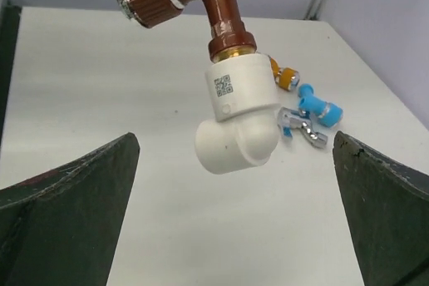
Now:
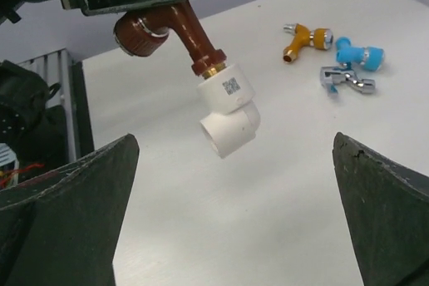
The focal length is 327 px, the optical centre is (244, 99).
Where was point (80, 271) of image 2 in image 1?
on the gripper
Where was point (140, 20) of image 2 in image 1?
moved
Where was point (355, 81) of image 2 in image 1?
[309, 131]
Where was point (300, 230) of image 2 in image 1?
[222, 275]
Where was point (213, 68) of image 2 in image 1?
moved
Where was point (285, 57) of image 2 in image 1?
hidden
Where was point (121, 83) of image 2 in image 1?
[63, 49]
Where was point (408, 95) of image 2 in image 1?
hidden
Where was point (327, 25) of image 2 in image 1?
[295, 67]
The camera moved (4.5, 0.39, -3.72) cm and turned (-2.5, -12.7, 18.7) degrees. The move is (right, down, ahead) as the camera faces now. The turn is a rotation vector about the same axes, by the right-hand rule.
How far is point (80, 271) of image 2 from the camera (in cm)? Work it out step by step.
Match in image 1: it moves with the camera, so can't triangulate
Depth by eye ≈ 9.5 cm
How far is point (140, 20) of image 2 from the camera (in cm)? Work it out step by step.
Match in image 1: it moved, so can't triangulate
Depth by eye ≈ 24.9 cm
